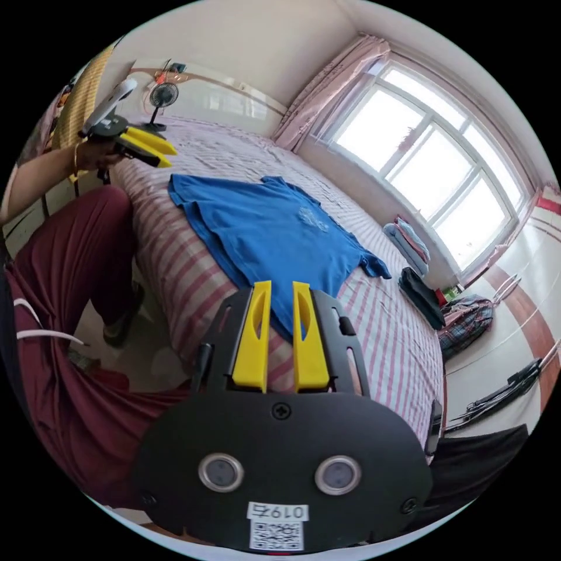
Can you tell how far the pink-striped bed at x=380, y=327 is from the camera? Roughly is fine. Answer in a sentence.
Answer: Along the camera's viewing axis, the pink-striped bed at x=380, y=327 is 50 centimetres out.
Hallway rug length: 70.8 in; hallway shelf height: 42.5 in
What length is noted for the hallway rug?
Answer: 70.8 in
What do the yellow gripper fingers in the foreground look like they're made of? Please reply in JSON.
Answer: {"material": "plastic"}
How far is the pink-striped bed at x=380, y=327 located from the surface at x=417, y=374? Roughly is fine. Answer in a sentence.
Answer: Between the pink-striped bed at x=380, y=327 and the surface at x=417, y=374, the distance is 27 centimetres.
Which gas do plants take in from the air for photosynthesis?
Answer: Carbon dioxide
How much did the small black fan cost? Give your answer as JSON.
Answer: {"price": null, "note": "can't tell from the photo"}
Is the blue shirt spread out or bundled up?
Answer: The blue shirt is spread out flat on the bed.
I need to know: is the blue short-sleeve shirt at x=263, y=234 nearer the camera than the surface at x=397, y=199 is? (Y/N)
Answer: Y
